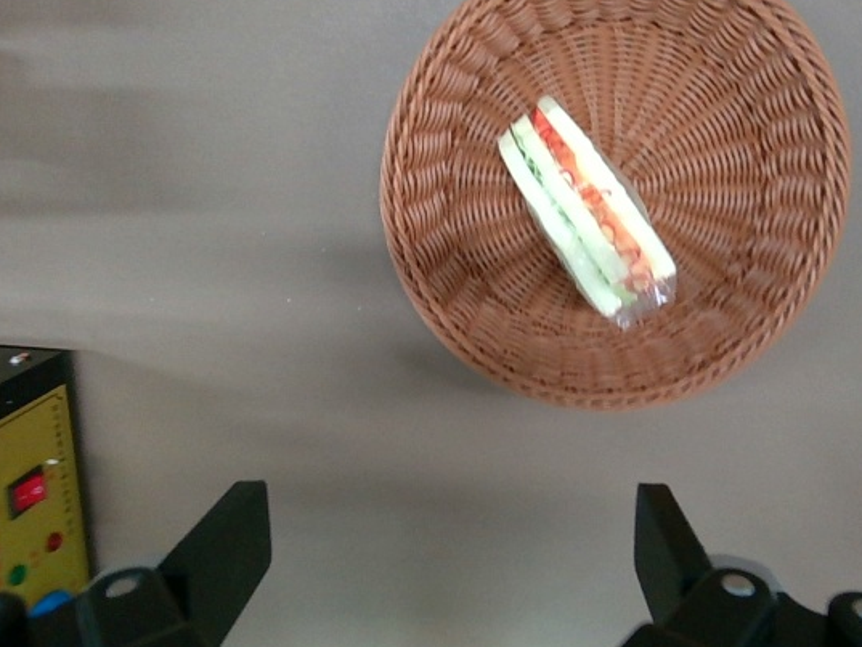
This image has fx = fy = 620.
> Because of the triangular white-bread sandwich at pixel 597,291, which side of the frame is the risky lane, right or left?
right
> Hit the round reddish-brown wicker basket at pixel 679,60 from its right side, as seen in the image: would it move toward the picture's middle?
yes
> If you cut the photo in half but wanted to keep the part of the round reddish-brown wicker basket at pixel 679,60, which half would you throw away, left or right?
left
